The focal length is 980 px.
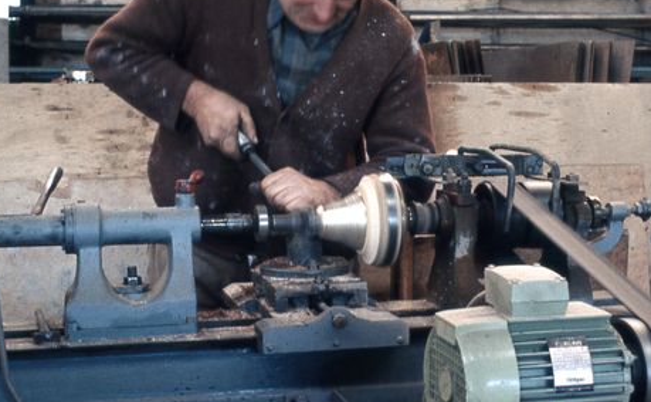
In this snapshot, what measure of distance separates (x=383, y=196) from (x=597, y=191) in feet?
4.58

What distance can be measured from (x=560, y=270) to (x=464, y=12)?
351 centimetres

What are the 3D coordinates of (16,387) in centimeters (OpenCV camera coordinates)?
(-36, 22, 115)

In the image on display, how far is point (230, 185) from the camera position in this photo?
190cm

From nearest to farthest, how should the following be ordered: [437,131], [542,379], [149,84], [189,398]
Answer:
[542,379], [189,398], [149,84], [437,131]

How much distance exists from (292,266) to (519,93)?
49.5 inches

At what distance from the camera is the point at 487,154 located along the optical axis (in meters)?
1.29

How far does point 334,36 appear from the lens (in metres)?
1.87

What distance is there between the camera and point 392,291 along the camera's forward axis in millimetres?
2325

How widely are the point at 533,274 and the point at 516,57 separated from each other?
216 cm

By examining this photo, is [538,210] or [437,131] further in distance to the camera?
[437,131]

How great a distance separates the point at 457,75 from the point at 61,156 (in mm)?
1035

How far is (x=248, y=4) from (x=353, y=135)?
0.32 m

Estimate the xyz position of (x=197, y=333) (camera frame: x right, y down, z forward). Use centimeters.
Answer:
(-16, 17, 124)

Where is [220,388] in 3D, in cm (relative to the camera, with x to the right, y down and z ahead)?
(-13, 23, 121)

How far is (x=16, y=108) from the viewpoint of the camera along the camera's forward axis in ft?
7.43

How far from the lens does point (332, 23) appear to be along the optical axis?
182 cm

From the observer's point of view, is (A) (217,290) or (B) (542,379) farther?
(A) (217,290)

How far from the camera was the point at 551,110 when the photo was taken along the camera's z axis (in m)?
2.45

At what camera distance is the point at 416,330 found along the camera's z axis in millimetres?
1277

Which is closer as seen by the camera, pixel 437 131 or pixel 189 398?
pixel 189 398

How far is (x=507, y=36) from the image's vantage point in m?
4.92

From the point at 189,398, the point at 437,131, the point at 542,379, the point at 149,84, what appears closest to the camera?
the point at 542,379
